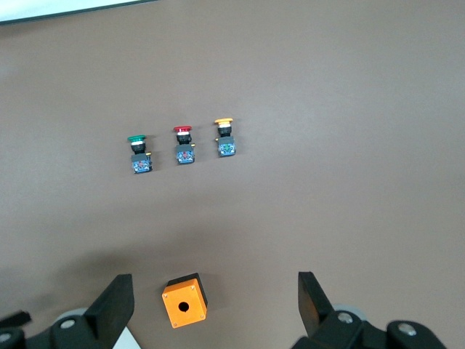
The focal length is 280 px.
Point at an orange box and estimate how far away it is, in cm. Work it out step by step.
Position in the image: (184, 300)
Edges: (178, 281), (192, 323)
Apparent size = sqrt((192 - 178)**2 + (323 - 281)**2) = 44 px
Real size ~ 8.9 cm
Depth = focal length * real size / apparent size = 280 * 8.9 / 44 = 56.6 cm
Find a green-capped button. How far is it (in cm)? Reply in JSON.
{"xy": [139, 154], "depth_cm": 58.4}
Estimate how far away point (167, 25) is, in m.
0.591
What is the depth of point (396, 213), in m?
0.631
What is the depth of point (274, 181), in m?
0.623
